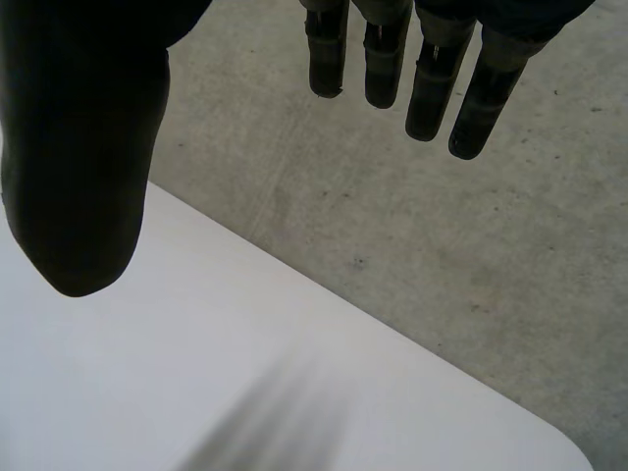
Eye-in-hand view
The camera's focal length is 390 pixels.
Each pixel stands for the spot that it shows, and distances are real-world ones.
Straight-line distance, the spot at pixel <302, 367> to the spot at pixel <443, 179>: 36.5 cm.
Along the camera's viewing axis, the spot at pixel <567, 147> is 55.7 cm out.
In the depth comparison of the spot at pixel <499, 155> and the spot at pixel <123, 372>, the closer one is the spot at pixel <123, 372>.
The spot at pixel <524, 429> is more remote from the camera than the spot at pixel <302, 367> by 9.5 cm.
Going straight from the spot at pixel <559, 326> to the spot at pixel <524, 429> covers 16.5 cm.
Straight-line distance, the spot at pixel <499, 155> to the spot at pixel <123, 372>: 57.2 cm.
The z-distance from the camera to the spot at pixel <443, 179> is 61.9 cm.
